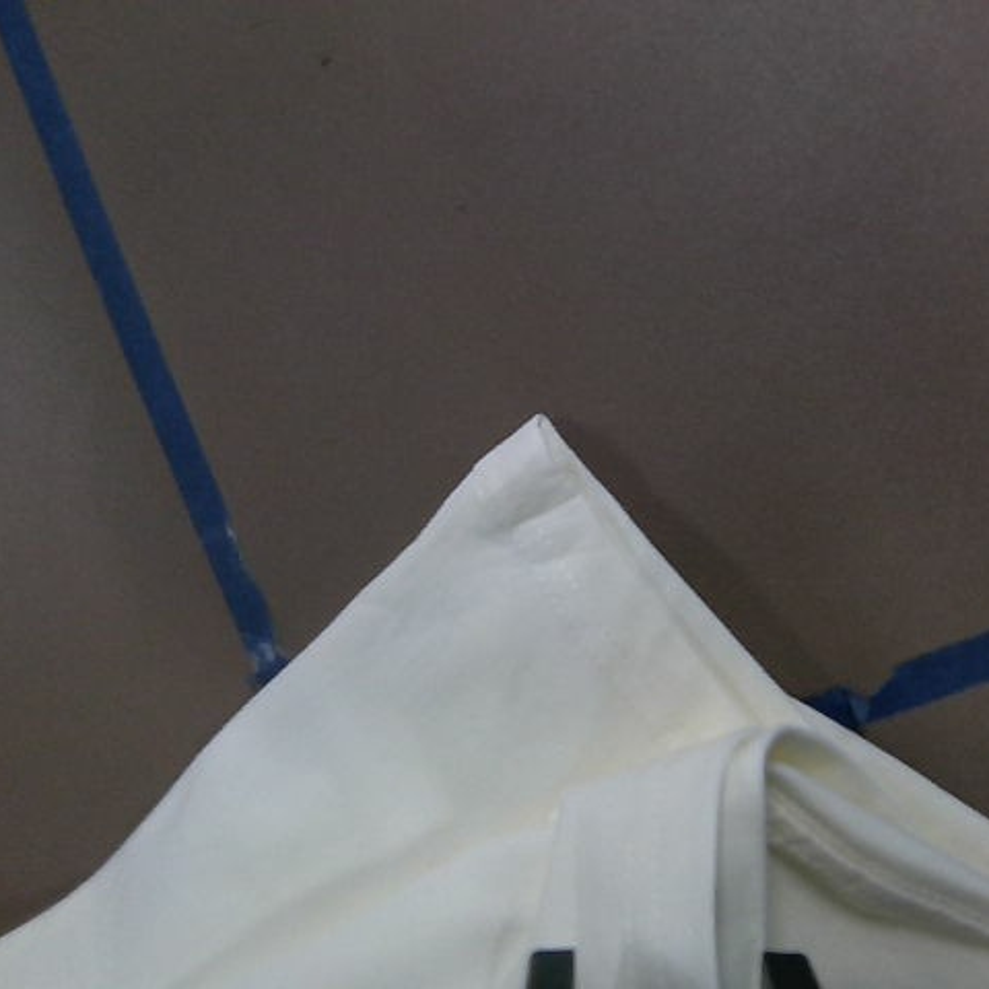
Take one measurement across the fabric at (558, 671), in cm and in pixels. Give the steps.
Real size ≈ 10.4 cm
Endpoints: (558, 435), (558, 948)
Size in the image = 948 − 435 = 513 px
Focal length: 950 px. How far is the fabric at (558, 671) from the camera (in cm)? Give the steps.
Depth = focal length × real size ÷ size in the image = 950 × 10.4 ÷ 513 = 19.3 cm
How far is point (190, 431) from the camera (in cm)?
24.0
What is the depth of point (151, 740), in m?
0.243
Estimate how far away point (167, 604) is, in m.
0.242
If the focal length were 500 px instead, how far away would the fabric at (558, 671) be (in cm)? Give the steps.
Depth = focal length × real size ÷ size in the image = 500 × 10.4 ÷ 513 = 10.1 cm
